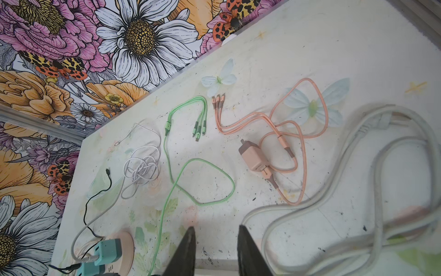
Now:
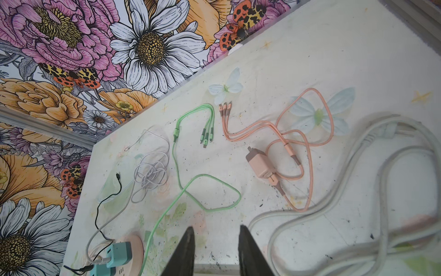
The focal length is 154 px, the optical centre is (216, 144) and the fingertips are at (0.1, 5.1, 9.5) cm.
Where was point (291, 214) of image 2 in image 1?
[285, 208]
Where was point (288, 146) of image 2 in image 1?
[282, 138]
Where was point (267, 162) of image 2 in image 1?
[260, 155]
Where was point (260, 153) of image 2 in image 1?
[253, 145]
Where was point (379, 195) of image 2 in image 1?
[374, 186]
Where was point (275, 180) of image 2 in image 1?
[268, 173]
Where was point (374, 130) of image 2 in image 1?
[369, 121]
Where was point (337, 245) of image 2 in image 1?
[330, 238]
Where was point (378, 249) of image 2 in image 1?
[373, 242]
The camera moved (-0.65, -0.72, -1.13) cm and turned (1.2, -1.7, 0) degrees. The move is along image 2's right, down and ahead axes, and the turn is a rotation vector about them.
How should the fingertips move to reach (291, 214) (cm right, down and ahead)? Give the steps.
Match in image 1: (285, 208)
Lens distortion: small
With the camera's turn undone = (285, 208) rotated by (-1.2, 1.7, 0) degrees = (291, 213)
Shift in y = 213 - 214 = -1 px, too small to triangulate
Depth by eye: about 25.7 cm
Right of the camera: about 12.5 cm
Down from the camera: about 10.8 cm
From the fingertips = (right, down, depth) - fingertips = (12.5, 10.8, 25.7) - (0.1, 5.1, 9.5) = (12.4, 5.7, 16.2) cm
If I closed now, would that point be between the fingertips? no
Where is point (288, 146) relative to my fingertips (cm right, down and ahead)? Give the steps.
Match in image 1: (282, 138)
Lens distortion: small
With the camera's turn undone = (282, 138) rotated by (-1.2, 1.7, 0) degrees = (287, 141)
Shift in y = 141 - 146 = -5 px, too small to triangulate
Depth by eye: about 27.6 cm
Right of the camera = (x - centre x) * depth / focal length = (288 - 216) * 27.6 / 154 = 12.9 cm
Down from the camera = (y - centre y) * depth / focal length = (146 - 144) * 27.6 / 154 = 0.4 cm
From the fingertips = (right, down, depth) - fingertips = (12.9, 0.4, 27.6) - (0.1, 5.1, 9.5) = (12.8, -4.7, 18.1) cm
If I closed now, would that point be between the fingertips? no
